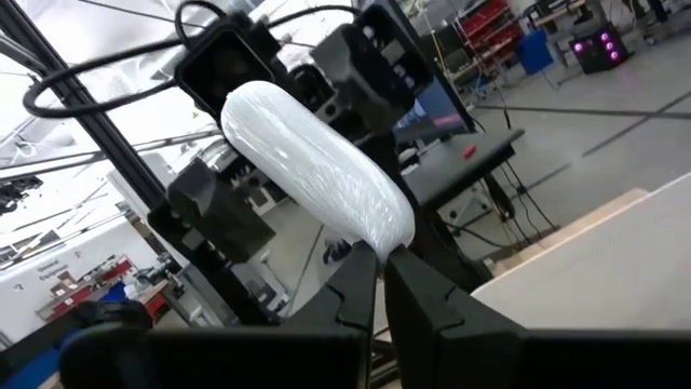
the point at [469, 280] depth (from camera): 63.8 centimeters
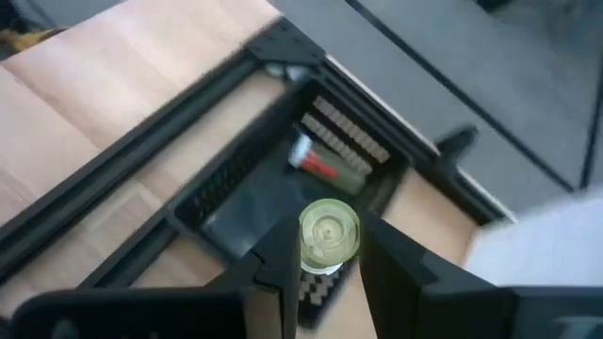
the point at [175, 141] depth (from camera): 23.6 centimeters
